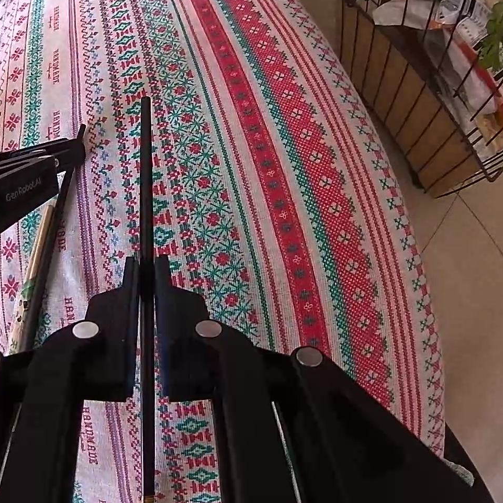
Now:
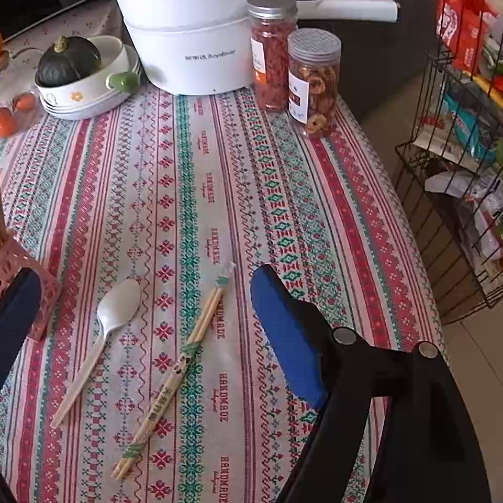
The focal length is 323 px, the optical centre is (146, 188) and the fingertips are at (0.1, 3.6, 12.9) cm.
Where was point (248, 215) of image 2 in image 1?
[94, 85]
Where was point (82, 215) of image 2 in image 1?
out of view
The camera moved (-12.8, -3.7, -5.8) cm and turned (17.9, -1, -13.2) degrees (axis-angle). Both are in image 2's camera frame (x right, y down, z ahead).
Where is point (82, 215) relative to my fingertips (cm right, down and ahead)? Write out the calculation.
In image 1: out of view, so can't triangulate
Depth by eye ≈ 37.1 cm
Right of the camera = (x - centre x) * depth / focal length = (82 - 146) * 37.1 / 323 = -7.4 cm
Down from the camera = (y - centre y) * depth / focal length = (215 - 188) * 37.1 / 323 = 3.1 cm
From the fingertips = (right, down, depth) - fingertips = (-7.4, 3.1, 37.1) - (0.1, 3.6, 12.9) = (-7.5, -0.5, 24.2) cm
Between the fingers? no
